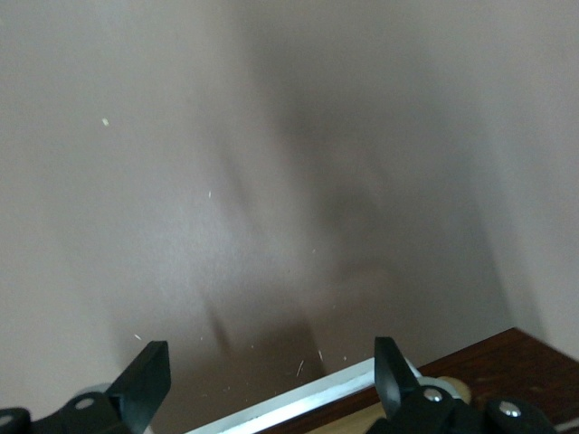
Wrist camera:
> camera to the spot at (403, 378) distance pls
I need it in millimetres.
117
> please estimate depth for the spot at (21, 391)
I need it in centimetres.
31.2
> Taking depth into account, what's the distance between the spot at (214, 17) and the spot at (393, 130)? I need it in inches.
7.2
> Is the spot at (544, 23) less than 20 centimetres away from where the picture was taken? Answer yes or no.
No
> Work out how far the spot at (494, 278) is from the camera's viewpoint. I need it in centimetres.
33.8
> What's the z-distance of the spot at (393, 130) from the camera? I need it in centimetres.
31.7
